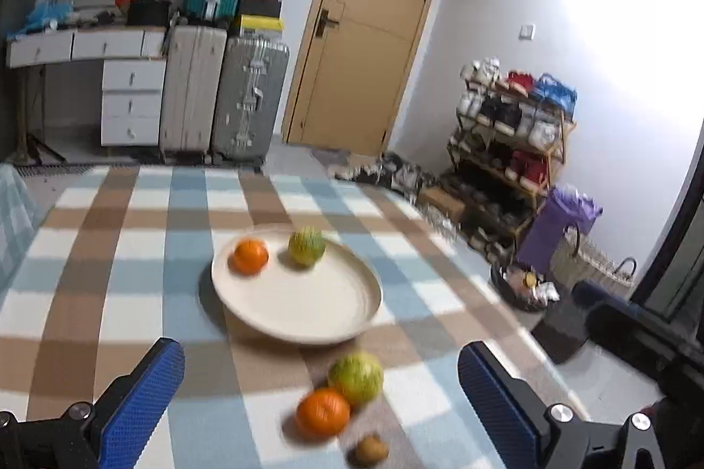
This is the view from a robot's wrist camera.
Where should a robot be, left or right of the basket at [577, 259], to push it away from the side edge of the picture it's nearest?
Right.

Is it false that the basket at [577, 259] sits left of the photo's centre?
Yes.

